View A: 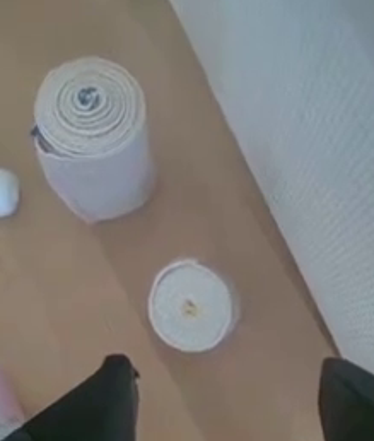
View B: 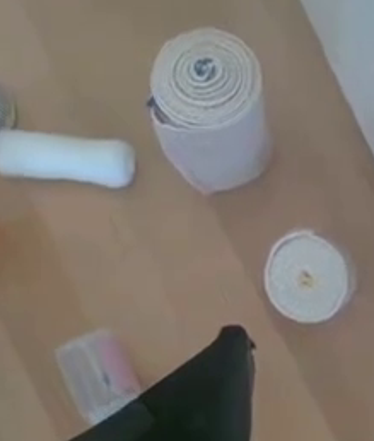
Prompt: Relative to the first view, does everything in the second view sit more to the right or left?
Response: right

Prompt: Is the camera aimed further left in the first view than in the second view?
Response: no

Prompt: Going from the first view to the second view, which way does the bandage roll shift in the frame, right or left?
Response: right

